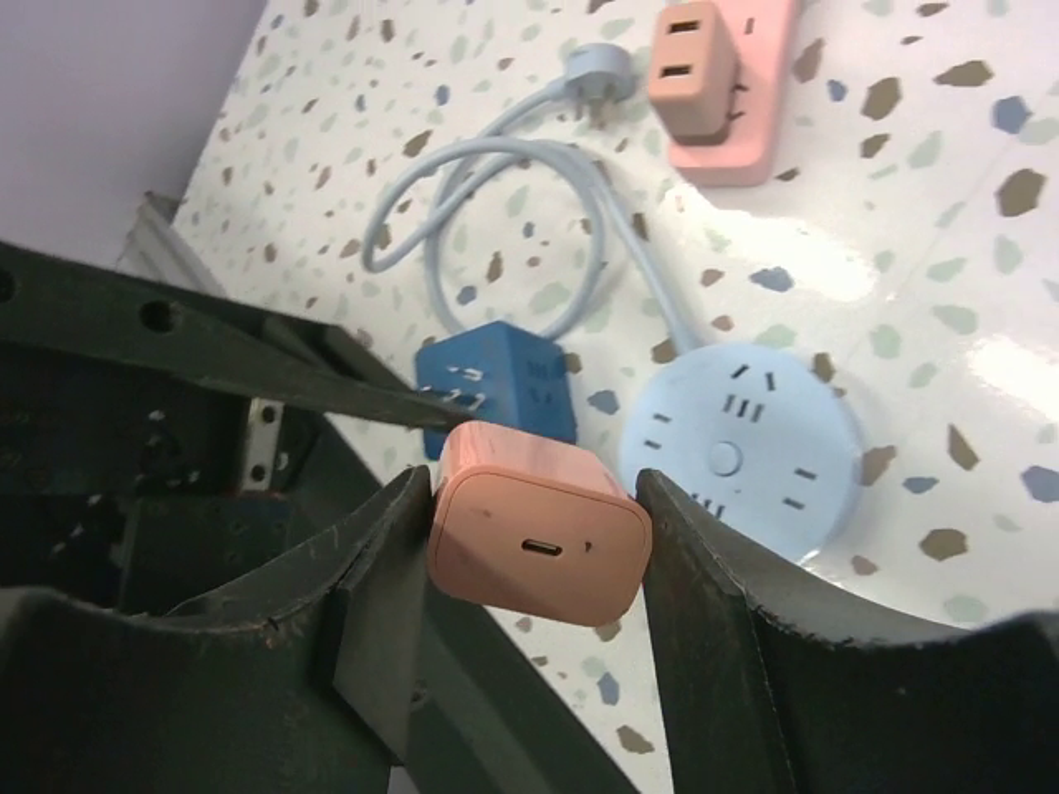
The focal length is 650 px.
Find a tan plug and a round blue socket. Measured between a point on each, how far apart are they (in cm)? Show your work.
Tan plug: pixel (692, 50), depth ≈ 25.3 cm
Round blue socket: pixel (737, 422), depth ≈ 27.4 cm
Offset across the image ≈ 14.8 cm
Depth offset = 27.4 - 25.3 = 2.1 cm
Distance = √(offset across the image² + depth offset²) = √(14.8² + 2.1²) = 14.9 cm
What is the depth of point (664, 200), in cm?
33.7
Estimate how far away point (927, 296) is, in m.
0.27
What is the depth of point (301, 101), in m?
0.53
